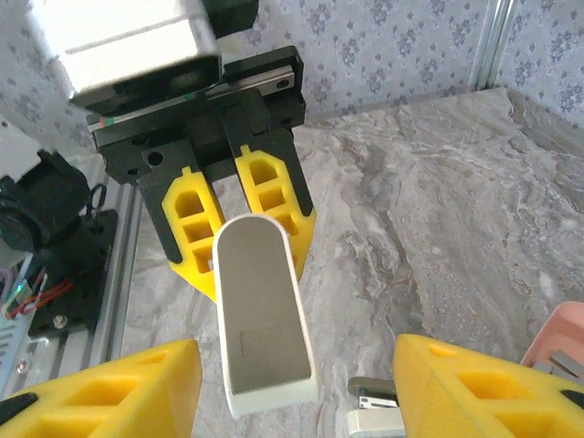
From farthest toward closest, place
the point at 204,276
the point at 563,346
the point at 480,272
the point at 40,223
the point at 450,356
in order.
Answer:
the point at 480,272 → the point at 40,223 → the point at 563,346 → the point at 204,276 → the point at 450,356

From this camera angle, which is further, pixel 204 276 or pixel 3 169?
pixel 3 169

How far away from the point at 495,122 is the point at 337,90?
0.298m

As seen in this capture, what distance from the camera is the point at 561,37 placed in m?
0.588

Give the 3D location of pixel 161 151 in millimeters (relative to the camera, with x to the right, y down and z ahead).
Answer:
(-55, -28, 147)

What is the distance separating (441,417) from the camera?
0.216 feet

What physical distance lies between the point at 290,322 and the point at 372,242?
0.344 metres

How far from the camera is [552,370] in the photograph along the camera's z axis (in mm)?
307

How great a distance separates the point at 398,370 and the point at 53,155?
407 mm

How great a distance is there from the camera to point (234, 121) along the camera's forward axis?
14.8 centimetres

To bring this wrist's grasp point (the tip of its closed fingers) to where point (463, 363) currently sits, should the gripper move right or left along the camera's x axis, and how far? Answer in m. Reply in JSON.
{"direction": "right", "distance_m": 0.034}

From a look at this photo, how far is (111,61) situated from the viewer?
0.087 meters

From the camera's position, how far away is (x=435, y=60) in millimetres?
724

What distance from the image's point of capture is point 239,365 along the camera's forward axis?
10.5 cm

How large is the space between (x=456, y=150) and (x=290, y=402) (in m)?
0.557

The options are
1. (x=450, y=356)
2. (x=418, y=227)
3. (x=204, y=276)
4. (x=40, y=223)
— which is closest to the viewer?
(x=450, y=356)

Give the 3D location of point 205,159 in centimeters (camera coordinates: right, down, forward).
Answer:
(-4.2, -2.9, 17.0)

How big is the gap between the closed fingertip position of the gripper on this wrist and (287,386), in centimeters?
1.6

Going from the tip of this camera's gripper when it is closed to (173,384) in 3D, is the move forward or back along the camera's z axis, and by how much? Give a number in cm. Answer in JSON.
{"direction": "back", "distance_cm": 1.8}

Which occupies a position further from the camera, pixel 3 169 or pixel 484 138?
pixel 484 138

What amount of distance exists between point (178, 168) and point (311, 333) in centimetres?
26.1

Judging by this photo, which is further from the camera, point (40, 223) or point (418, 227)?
point (418, 227)

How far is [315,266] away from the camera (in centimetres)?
42.2

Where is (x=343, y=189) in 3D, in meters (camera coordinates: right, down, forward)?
(0.073, -0.044, 0.522)

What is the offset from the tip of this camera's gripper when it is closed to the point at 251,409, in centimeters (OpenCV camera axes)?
(-1.3, 2.0, 1.0)

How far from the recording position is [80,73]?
0.285ft

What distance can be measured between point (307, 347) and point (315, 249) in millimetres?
335
